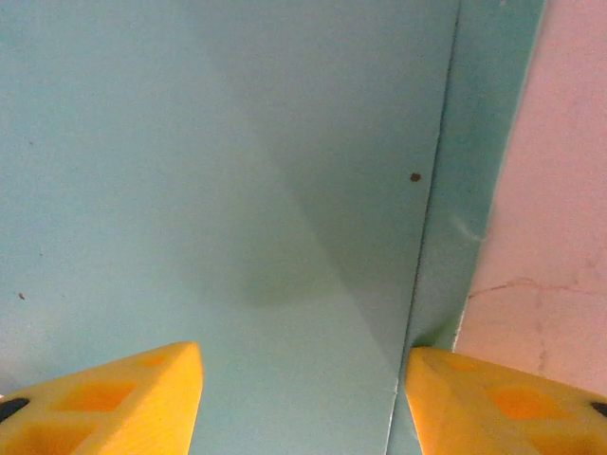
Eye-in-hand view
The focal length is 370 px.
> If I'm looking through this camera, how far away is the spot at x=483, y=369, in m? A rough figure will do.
0.08 meters
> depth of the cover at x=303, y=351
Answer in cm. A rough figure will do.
10 centimeters
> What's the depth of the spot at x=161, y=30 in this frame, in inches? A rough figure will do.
3 inches
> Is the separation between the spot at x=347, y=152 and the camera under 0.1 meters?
yes
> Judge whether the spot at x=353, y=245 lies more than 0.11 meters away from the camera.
no
